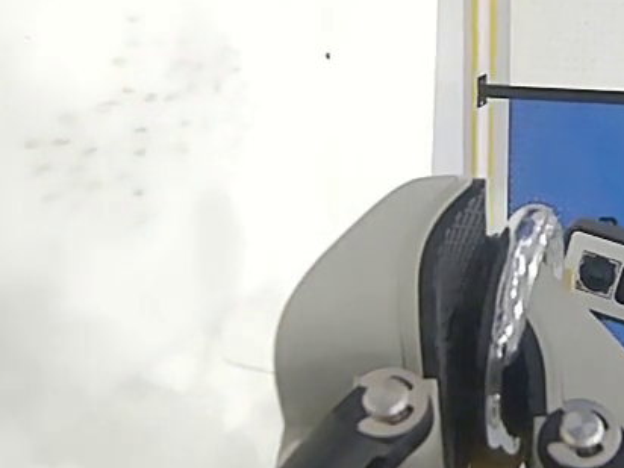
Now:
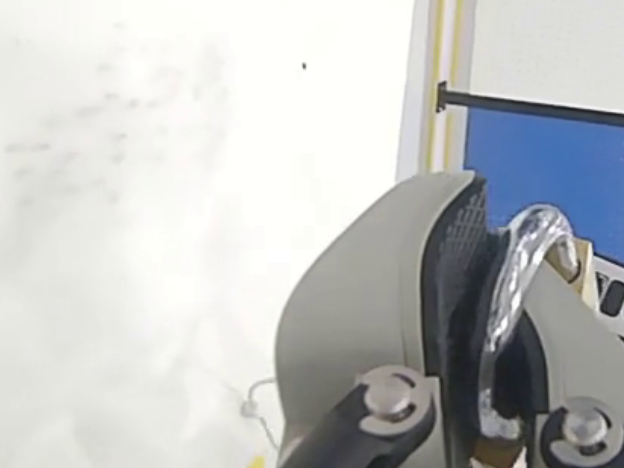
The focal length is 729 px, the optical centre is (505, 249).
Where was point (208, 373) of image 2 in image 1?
[250, 367]
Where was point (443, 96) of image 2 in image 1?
[483, 89]
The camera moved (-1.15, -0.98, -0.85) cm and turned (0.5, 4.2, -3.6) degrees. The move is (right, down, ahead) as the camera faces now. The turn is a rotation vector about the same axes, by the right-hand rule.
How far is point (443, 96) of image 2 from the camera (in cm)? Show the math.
In image 1: (483, 89)
Lens distortion: small
Corrected for the turn = (483, 89) rotated by (-0.5, -4.2, 3.6) degrees = (439, 92)
Disparity in x = 439 - 443 = -4 px, too small to triangulate
Estimated depth ≈ 317.4 cm
